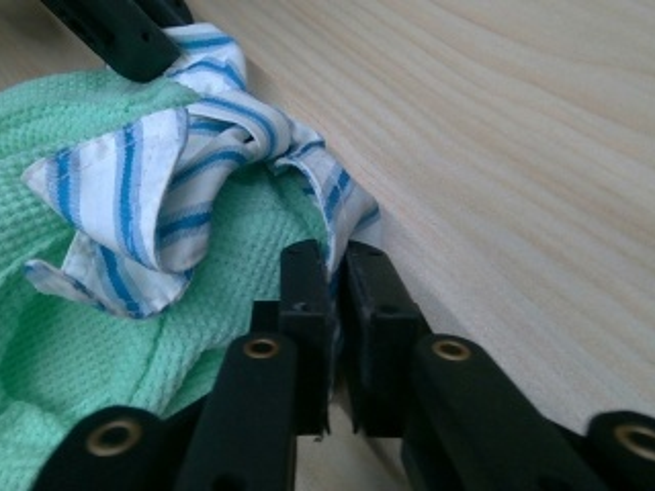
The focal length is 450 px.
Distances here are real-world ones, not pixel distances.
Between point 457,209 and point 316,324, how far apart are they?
7.0 centimetres

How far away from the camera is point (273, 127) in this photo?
9.7 cm

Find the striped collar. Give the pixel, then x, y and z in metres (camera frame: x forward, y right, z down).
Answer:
(160,193), at (0.071, -0.027, -0.009)

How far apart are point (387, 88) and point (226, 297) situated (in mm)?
94

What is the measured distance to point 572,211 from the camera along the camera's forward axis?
123 millimetres

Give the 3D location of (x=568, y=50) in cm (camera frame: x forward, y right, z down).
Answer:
(15.0, 7.7, -6.3)

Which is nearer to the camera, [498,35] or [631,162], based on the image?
[631,162]

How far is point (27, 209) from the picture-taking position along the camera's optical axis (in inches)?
3.14

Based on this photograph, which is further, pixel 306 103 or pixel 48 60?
pixel 48 60

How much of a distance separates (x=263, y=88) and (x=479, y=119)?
72 mm

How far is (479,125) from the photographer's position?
13.8 cm

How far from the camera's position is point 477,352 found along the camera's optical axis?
0.222ft

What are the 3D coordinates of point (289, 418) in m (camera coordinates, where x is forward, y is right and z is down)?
(0.053, -0.005, 0.021)

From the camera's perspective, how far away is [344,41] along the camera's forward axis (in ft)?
0.529

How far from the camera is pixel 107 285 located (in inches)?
3.11

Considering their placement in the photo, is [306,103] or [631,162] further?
[306,103]

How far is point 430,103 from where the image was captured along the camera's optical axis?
5.68 inches
